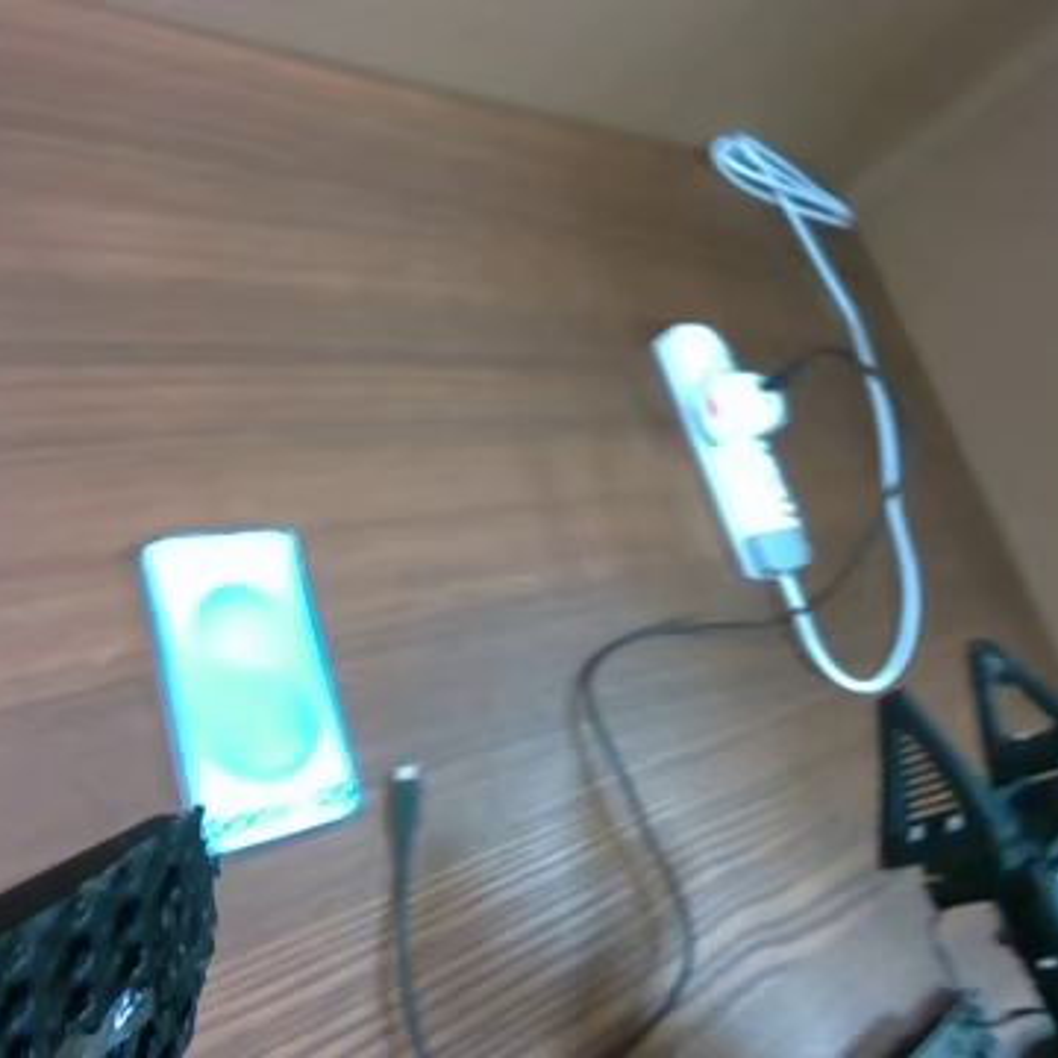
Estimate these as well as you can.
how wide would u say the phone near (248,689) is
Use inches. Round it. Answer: 3
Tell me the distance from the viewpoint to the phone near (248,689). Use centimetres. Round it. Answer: 43
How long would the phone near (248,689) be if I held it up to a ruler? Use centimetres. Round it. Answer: 14
